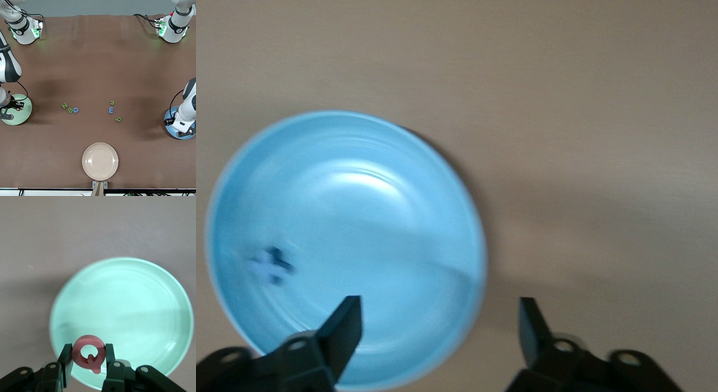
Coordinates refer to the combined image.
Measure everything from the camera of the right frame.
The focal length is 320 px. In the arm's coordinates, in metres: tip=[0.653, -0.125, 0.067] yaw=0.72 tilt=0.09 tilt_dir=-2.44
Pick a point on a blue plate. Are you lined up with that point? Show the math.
Blue plate: at (400, 204)
Going straight down, the gripper lands at: (452, 281)
Error right in the picture ~ -0.037 m
Error up in the picture ~ 0.054 m
Picture right, in the arm's axes = (cos(yaw), sin(yaw)) = (cos(0.72), sin(0.72)) = (0.752, 0.659)
Picture up, in the arm's axes = (-sin(yaw), cos(yaw)) = (-0.659, 0.752)
Move = error right * picture right + error up * picture up = -0.037 * (0.752, 0.659) + 0.054 * (-0.659, 0.752) = (-0.063, 0.016) m
New position = tip + move = (0.653, -0.125) + (-0.063, 0.016) = (0.590, -0.109) m
Length of the move = sqrt((-0.063)**2 + 0.016**2) = 0.065 m
Lined up (within 0.02 m)? 0.065 >= 0.02, so no
